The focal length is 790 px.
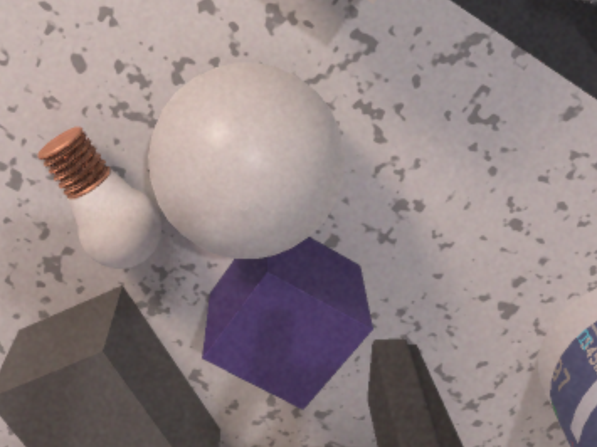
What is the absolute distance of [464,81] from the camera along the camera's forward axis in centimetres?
24.9

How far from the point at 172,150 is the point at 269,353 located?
0.254 feet

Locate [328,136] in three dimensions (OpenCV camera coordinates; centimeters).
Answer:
(0.8, -2.3, 21.3)

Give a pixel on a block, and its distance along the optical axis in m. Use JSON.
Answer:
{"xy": [110, 414], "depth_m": 0.258}

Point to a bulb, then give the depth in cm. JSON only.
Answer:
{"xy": [103, 202], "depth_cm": 24.0}

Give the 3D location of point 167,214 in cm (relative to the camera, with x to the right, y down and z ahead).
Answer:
(-3.7, -0.3, 21.9)

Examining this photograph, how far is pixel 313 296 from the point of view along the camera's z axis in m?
0.239

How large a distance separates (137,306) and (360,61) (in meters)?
0.119

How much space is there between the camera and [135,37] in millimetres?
239

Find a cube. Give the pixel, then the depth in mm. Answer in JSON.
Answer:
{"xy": [288, 320], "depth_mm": 243}

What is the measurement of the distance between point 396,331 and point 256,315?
72 mm

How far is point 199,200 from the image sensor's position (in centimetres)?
20.5

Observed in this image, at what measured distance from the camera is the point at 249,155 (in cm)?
20.0

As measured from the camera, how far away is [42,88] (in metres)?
0.245

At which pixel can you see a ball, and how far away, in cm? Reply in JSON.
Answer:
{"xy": [246, 160], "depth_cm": 20.0}

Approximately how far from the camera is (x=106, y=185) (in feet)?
0.790

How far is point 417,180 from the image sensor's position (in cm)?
26.5
